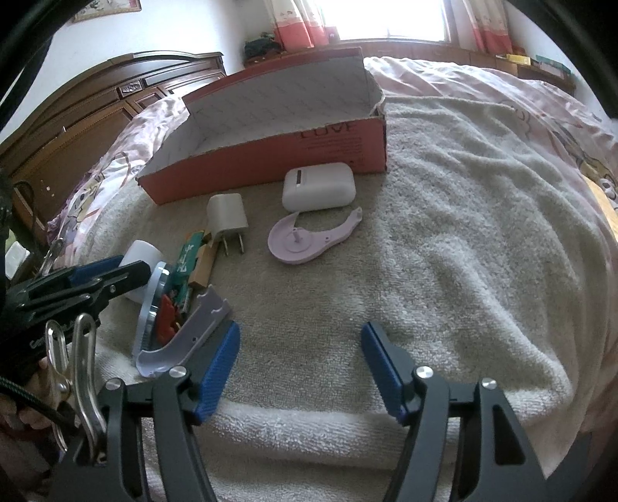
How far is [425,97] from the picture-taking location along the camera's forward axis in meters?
0.246

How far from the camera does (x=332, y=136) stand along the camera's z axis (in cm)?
15.9

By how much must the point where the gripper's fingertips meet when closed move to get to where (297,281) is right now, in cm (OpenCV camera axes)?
(-0.2, -2.6, 1.8)

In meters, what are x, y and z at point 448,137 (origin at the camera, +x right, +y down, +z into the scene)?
(0.163, -0.138, 0.192)

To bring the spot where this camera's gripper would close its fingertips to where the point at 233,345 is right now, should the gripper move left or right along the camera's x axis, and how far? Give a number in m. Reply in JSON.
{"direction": "left", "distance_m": 0.032}

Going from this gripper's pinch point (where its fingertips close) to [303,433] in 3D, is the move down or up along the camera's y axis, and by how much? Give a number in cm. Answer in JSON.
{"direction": "down", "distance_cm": 3.6}

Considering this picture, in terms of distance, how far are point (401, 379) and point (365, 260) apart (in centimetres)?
8.4

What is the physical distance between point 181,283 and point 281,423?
12.1cm

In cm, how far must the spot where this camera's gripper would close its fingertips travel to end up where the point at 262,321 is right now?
2.4

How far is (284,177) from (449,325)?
174mm

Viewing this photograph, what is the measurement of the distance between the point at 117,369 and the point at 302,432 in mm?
133

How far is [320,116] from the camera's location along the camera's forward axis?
265 millimetres

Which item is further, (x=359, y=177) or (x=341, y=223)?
(x=359, y=177)

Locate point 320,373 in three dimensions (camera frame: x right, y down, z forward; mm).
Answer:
(11, 56, 113)

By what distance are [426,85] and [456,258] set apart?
1.192 ft

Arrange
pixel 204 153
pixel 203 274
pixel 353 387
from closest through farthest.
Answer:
pixel 353 387, pixel 203 274, pixel 204 153

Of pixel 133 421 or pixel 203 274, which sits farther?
pixel 203 274

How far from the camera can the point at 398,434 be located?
7.4 centimetres

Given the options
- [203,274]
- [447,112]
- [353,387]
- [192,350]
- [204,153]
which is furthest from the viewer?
[447,112]

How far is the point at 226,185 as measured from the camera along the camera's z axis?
0.717 feet

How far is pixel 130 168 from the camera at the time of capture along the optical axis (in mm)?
459

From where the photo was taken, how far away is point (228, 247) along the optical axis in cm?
17.9

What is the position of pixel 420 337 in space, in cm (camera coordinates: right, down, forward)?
(6.3, 3.8, 10.7)

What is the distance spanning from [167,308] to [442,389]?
0.153 metres

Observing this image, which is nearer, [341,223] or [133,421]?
[133,421]

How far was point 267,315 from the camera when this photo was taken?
0.457 ft

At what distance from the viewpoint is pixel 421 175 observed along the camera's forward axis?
0.168 meters
